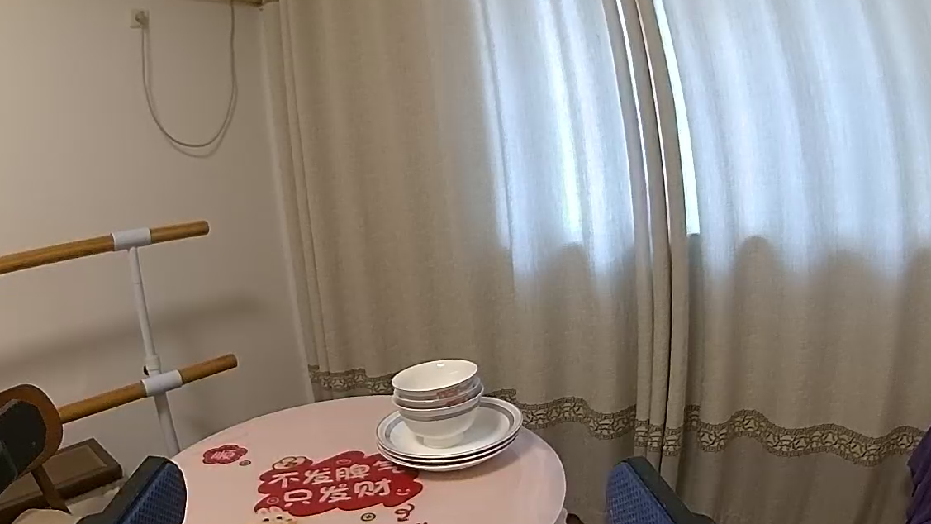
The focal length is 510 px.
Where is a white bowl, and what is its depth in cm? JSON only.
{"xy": [437, 379], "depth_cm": 69.0}
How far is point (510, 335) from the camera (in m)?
1.56
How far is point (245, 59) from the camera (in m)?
2.08
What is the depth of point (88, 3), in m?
1.50
